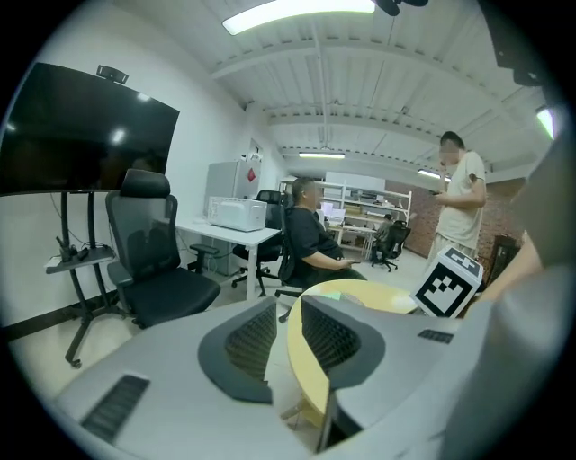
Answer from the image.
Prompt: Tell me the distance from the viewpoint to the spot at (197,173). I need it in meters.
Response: 1.885 m

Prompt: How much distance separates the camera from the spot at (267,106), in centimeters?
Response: 282.9 cm

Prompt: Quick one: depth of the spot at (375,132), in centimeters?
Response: 317.8 cm

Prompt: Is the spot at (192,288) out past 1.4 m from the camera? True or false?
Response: false

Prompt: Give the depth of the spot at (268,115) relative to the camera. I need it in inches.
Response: 127.3 in

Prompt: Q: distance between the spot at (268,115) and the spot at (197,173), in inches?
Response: 111.7 in

